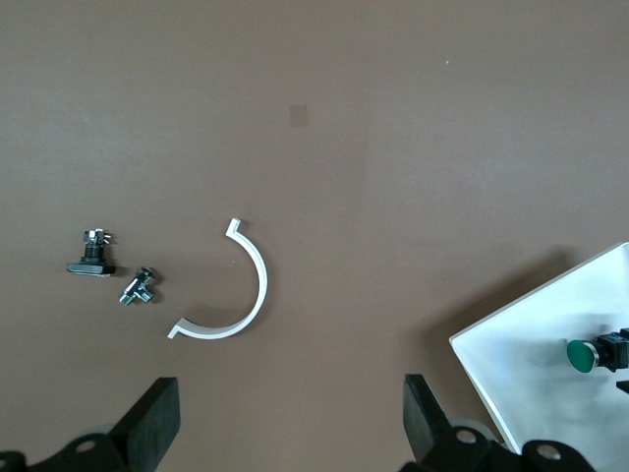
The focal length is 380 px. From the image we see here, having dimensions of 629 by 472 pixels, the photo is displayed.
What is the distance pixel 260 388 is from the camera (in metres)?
0.568

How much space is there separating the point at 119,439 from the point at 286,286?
1.439 ft

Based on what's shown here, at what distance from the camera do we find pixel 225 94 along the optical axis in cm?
52.3

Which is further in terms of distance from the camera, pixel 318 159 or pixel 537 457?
pixel 318 159

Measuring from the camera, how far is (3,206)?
1.785ft

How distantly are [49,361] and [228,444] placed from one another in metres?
0.297

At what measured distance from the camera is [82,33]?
517 millimetres

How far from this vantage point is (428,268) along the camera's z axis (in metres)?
0.546

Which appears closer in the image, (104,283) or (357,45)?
(357,45)

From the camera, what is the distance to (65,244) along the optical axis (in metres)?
0.549

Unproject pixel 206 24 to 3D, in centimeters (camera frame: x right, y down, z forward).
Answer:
(-15.0, -29.3, 51.3)

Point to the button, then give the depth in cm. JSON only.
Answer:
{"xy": [583, 355], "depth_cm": 50.3}

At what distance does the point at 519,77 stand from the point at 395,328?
0.390m

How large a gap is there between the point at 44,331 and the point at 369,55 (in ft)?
2.022

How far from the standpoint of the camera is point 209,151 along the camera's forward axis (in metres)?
0.532

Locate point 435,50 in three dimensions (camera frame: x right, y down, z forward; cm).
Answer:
(16.0, -25.7, 51.3)

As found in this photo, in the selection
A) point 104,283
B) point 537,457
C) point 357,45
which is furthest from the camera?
point 104,283

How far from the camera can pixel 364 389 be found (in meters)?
0.566
